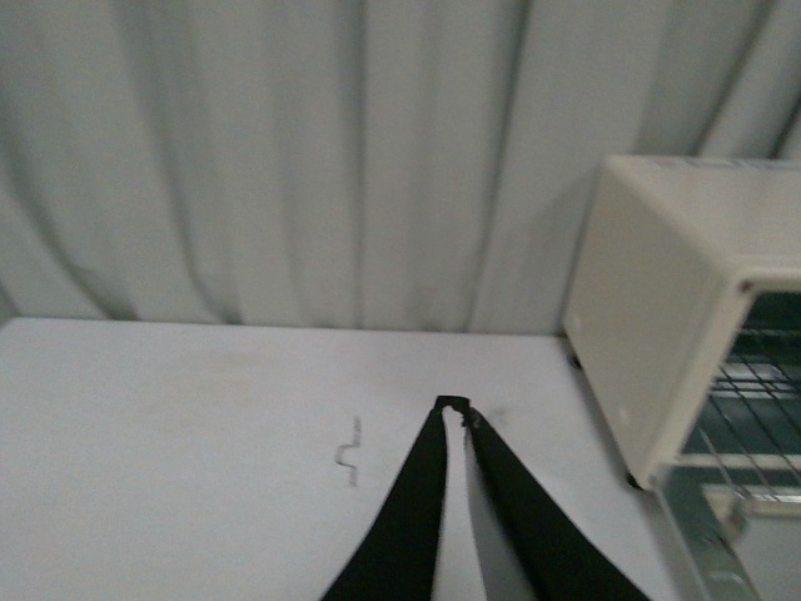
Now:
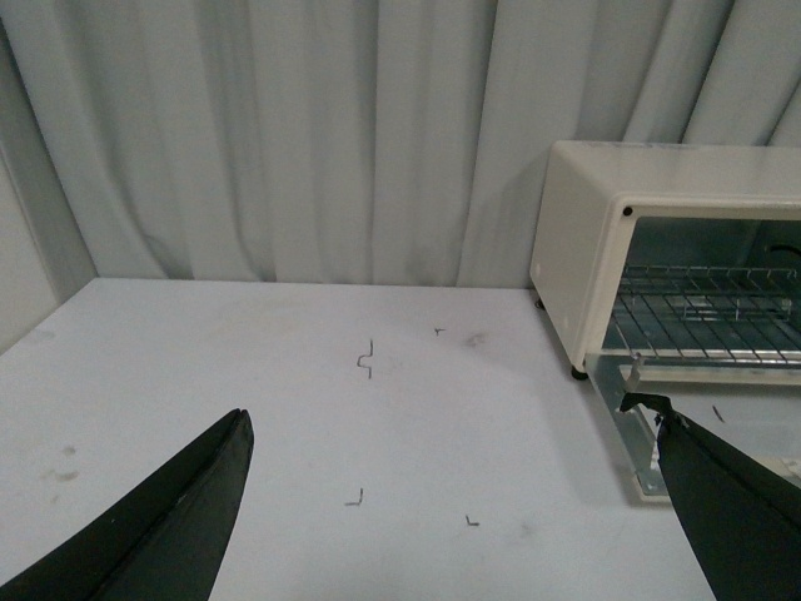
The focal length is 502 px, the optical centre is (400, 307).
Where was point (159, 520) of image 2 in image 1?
on the gripper
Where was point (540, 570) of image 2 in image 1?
out of view
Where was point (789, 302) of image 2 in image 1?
out of view
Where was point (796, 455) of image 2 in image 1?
out of view
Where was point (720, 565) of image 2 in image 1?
on the gripper
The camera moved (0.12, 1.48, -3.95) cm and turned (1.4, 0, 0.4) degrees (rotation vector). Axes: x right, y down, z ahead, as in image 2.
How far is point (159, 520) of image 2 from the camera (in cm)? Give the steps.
Match in image 1: it moves with the camera, so can't triangulate
Depth by eye ≈ 7.0 cm
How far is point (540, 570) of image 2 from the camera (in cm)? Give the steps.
Match in image 1: out of view, so can't triangulate
Depth by eye ≈ 34.4 cm
